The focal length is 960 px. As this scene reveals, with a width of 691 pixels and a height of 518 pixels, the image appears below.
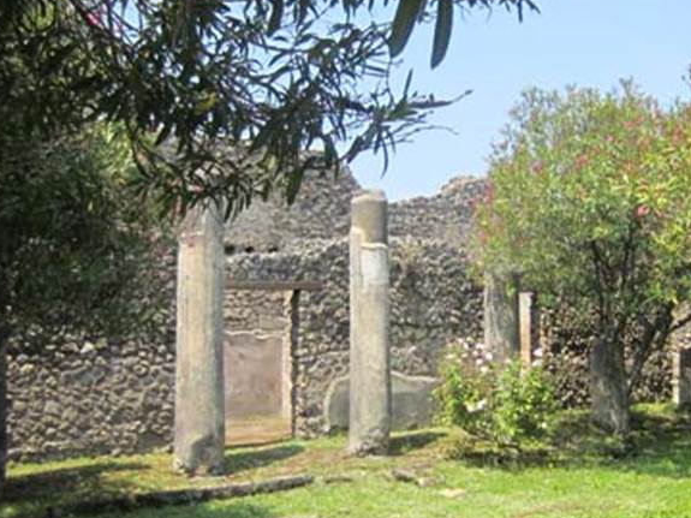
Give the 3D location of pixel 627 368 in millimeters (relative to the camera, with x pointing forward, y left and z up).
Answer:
(17121, -5134, -1992)

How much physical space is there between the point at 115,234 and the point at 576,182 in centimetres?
574

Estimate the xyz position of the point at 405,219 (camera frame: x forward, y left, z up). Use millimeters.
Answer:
(21494, -1349, 881)

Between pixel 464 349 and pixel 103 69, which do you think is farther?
pixel 464 349

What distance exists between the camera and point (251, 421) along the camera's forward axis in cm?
1742

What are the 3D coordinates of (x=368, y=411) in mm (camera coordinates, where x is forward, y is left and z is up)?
(12450, -301, -1970)

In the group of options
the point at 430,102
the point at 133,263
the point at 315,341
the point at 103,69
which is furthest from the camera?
the point at 315,341

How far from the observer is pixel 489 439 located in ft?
39.4

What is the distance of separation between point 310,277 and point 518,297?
3.45 metres

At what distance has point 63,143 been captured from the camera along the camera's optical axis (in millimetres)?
6719

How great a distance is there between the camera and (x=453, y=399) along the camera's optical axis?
38.9 ft

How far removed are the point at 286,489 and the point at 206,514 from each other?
4.83 feet

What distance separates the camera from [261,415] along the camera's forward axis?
18.2m

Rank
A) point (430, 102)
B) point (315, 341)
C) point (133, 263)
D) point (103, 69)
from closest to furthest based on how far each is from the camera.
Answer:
1. point (430, 102)
2. point (103, 69)
3. point (133, 263)
4. point (315, 341)

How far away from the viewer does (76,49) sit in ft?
14.0

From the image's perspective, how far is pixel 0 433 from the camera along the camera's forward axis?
32.1 ft

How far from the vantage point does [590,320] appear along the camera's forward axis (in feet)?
53.6

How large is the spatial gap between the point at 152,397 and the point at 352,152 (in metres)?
10.7

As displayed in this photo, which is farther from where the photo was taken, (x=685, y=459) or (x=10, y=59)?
(x=685, y=459)

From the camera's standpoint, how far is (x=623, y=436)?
12756 mm

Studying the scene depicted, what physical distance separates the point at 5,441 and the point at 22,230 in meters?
4.76

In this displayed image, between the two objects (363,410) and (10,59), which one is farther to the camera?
(363,410)

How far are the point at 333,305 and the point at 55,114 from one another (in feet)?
37.3
